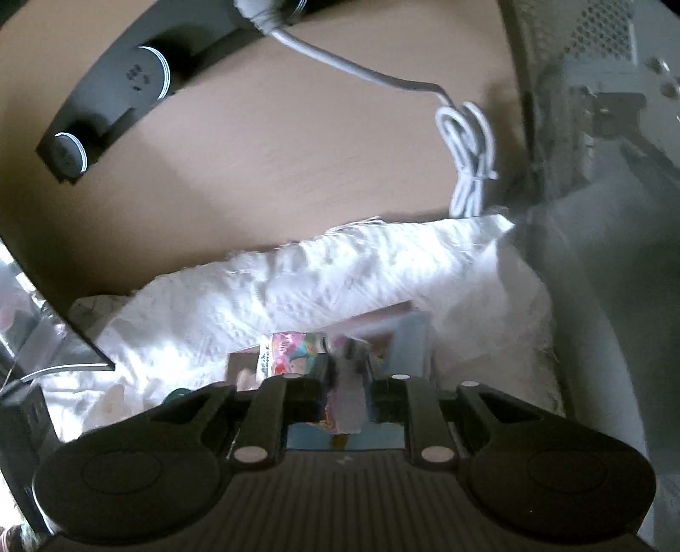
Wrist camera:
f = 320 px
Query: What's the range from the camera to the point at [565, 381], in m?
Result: about 0.196 metres
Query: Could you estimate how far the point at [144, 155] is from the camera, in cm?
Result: about 26.0 centimetres
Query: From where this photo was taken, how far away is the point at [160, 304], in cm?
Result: about 37.0 centimetres
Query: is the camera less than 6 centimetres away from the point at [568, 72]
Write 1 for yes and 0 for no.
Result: 0
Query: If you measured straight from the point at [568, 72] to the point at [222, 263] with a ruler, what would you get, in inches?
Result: about 15.5 inches
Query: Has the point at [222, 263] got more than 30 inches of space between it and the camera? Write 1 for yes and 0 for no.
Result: 0
